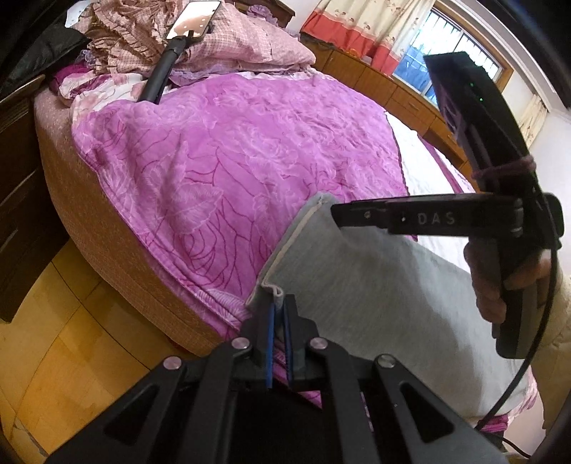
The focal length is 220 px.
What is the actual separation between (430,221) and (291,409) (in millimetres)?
125

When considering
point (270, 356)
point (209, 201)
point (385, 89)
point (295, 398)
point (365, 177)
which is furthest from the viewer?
point (385, 89)

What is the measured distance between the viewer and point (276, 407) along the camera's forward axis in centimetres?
9.9

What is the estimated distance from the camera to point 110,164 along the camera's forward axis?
0.458 ft

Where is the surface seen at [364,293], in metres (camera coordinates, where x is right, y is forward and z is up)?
(0.061, 0.139, -0.034)

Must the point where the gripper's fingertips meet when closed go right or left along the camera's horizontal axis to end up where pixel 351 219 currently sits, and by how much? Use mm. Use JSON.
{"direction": "right", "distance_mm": 54}

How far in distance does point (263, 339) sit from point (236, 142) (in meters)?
0.161

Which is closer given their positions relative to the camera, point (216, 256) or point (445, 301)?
point (216, 256)

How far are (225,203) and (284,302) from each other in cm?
7.0

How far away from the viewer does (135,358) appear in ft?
1.311

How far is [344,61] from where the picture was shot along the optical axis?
1579 millimetres

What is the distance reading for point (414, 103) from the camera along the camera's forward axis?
1.565 m

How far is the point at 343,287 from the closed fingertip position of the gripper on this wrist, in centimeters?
4.5

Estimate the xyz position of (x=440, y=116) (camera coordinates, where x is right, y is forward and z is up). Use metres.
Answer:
(1.738, 1.524, 1.357)

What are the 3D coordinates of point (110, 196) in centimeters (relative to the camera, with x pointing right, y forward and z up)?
(-13.2, 13.5, 3.8)

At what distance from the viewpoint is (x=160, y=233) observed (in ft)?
0.427

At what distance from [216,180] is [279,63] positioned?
0.678m

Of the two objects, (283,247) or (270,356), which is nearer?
(270,356)

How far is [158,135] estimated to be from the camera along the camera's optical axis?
0.146 meters

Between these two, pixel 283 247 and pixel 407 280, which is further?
pixel 407 280

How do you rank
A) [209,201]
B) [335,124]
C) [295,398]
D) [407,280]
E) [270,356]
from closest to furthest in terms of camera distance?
[270,356]
[295,398]
[209,201]
[407,280]
[335,124]

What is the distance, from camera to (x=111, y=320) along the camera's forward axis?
420mm

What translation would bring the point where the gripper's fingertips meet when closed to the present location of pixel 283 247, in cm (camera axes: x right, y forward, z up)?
(0.5, 0.1, 3.3)

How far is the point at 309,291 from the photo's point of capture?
0.126 m

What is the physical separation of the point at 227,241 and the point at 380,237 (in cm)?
12.5

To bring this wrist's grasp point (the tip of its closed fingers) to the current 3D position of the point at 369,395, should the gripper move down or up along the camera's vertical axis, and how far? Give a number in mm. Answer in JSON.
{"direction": "down", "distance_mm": 17}

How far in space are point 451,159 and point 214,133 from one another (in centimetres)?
269.7
